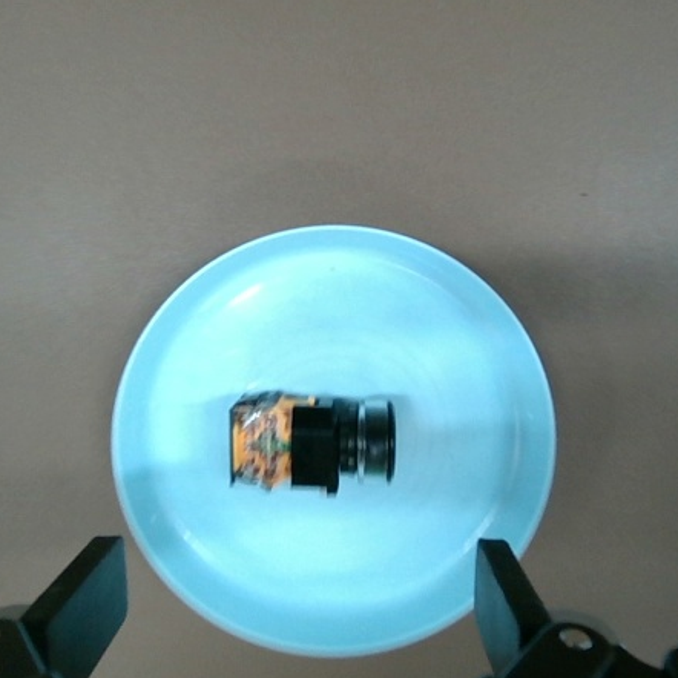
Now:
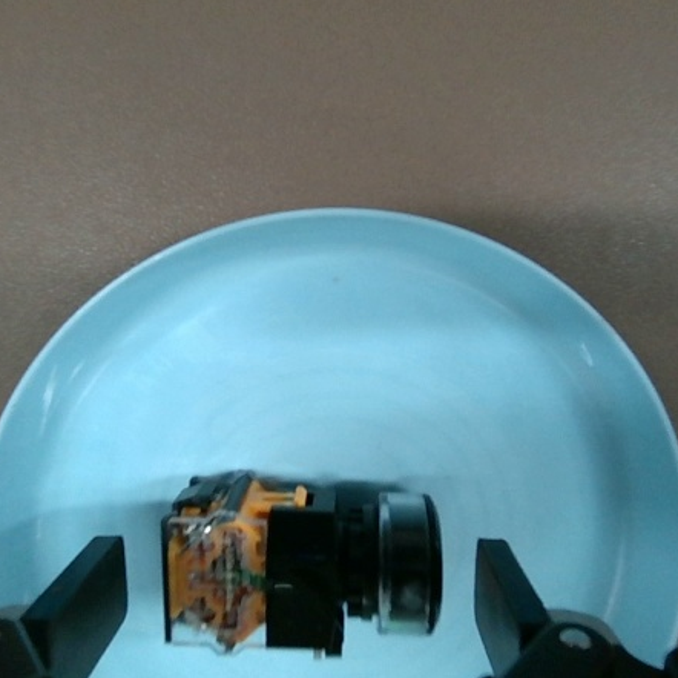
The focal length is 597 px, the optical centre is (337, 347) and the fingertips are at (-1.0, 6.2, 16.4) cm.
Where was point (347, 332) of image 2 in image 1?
[341, 302]
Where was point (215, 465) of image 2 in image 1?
[258, 385]
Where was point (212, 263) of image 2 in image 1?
[255, 259]
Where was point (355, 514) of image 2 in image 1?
[344, 411]
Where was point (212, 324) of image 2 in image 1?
[256, 297]
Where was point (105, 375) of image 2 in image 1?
[189, 330]
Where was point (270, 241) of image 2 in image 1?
[292, 245]
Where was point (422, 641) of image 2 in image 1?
[385, 489]
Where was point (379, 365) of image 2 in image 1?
[361, 323]
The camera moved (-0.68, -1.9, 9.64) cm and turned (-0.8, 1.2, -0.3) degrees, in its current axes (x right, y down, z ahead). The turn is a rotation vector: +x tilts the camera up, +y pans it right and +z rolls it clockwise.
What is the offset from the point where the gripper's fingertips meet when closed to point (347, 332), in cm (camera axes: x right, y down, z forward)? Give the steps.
In image 1: (341, 302)
Lens distortion: small
With the camera's turn undone = (341, 302) rotated by (0.8, -1.2, 0.3) degrees = (329, 294)
Parallax in y = 294 − 332 = -38 px
Pixels from centre = 294 − 347 = -53 px
Depth = (focal length × move down − pixels from centre × move ahead) / parallax = (597 × (-1.9) − (-53) × 9.64) / (-38) = (-1134.3 − (-510.92)) / (-38) = -623.38 / (-38) = 16.4 cm
Right of the camera = (x − centre x) × depth / focal length = (347 − 337) × 16.4 / 597 = 0.3 cm
Down from the camera = (y − centre y) × depth / focal length = (332 − 347) × 16.4 / 597 = -0.4 cm
Offset = (right, down, depth) − fingertips = (0.3, -0.4, 16.4) − (-1.0, 6.2, 16.4) = (1.3, -6.6, 0.0) cm
If I closed now, would that point be between the fingertips? no
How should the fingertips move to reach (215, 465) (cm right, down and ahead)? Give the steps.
In image 1: (258, 385)
Lens distortion: small
With the camera's turn undone = (258, 385) rotated by (0.8, -1.2, 0.3) degrees = (245, 376)
Parallax in y = 376 − 465 = -89 px
Pixels from centre = 376 − 347 = 29 px
Depth = (focal length × move down − pixels from centre × move ahead) / parallax = (597 × (-1.9) − 29 × 9.64) / (-89) = (-1134.3 − 279.56) / (-89) = -1413.86 / (-89) = 15.9 cm
Right of the camera = (x − centre x) × depth / focal length = (215 − 337) × 15.9 / 597 = -3.2 cm
Down from the camera = (y − centre y) × depth / focal length = (465 − 347) × 15.9 / 597 = 3.1 cm
Offset = (right, down, depth) − fingertips = (-3.2, 3.1, 15.9) − (-1.0, 6.2, 16.4) = (-2.2, -3.1, -0.5) cm
If I closed now, would that point be between the fingertips? no
